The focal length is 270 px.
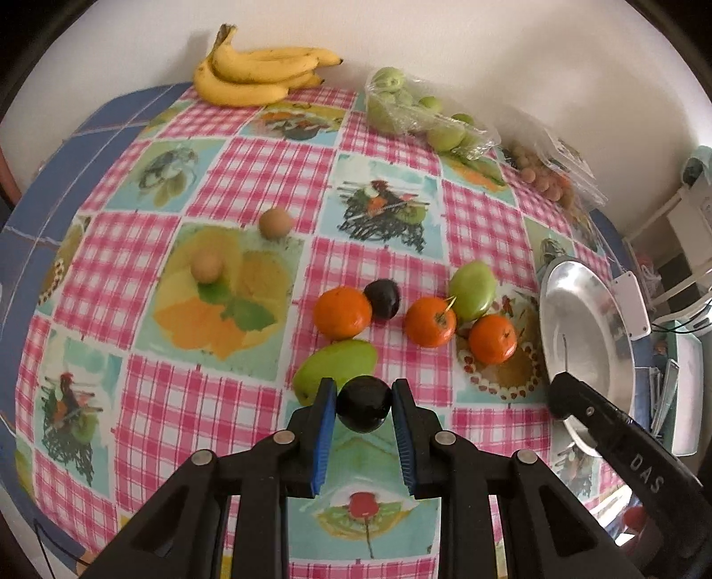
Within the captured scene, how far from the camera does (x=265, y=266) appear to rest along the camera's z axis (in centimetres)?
19.9

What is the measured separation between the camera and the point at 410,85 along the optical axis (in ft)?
0.988

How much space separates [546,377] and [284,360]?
9.65 inches

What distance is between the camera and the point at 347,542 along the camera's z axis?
13.7 centimetres

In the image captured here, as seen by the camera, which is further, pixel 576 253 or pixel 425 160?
pixel 576 253

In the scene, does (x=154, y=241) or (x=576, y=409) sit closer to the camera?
(x=576, y=409)

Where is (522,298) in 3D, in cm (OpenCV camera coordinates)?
(16.9, -1.5, 25.0)

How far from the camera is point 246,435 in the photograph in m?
0.152

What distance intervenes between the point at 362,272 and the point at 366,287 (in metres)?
0.032

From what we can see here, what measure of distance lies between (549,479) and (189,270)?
24.3 centimetres

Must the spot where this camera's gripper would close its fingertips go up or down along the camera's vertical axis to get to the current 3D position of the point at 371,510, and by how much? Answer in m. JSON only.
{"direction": "down", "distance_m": 0.098}

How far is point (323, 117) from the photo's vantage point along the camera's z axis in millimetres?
293

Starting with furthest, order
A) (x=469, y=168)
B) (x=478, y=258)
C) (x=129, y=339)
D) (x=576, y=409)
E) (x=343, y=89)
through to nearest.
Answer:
1. (x=343, y=89)
2. (x=469, y=168)
3. (x=478, y=258)
4. (x=129, y=339)
5. (x=576, y=409)

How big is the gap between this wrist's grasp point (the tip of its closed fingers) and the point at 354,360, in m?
0.029

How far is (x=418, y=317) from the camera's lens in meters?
0.184

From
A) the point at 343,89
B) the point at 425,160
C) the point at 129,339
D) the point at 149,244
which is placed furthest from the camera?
the point at 343,89

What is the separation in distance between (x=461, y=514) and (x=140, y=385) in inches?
8.03

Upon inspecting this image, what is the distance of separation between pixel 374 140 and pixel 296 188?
5.22 inches

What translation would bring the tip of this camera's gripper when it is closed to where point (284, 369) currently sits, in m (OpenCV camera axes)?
(-0.051, 0.003, 0.045)

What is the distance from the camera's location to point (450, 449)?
7.3 centimetres

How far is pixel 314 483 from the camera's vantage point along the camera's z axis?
0.068m

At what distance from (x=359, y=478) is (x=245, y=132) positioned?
1.184ft

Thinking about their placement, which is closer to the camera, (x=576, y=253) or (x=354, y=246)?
(x=354, y=246)

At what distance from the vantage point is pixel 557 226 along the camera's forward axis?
322 mm

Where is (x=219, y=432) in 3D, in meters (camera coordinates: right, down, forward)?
(-0.092, 0.077, 0.148)

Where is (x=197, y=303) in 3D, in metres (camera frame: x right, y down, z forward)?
(-0.120, -0.007, 0.176)

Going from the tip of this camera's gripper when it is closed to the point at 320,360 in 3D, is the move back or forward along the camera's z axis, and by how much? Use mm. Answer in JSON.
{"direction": "forward", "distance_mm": 22}
